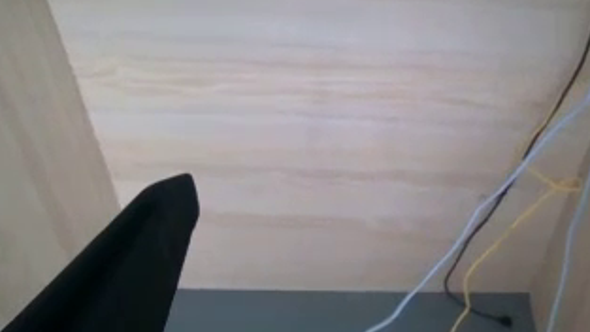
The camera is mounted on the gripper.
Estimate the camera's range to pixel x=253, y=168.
0.970 meters

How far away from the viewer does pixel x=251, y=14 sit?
0.807 meters

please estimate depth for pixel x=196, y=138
0.942 meters

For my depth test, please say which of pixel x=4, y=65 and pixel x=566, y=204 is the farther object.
pixel x=566, y=204

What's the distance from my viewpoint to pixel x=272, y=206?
1.021 meters

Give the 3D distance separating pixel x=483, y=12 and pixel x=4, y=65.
0.529 meters

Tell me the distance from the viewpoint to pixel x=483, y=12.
0.773 meters

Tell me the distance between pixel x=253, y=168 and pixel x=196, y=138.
0.091 meters

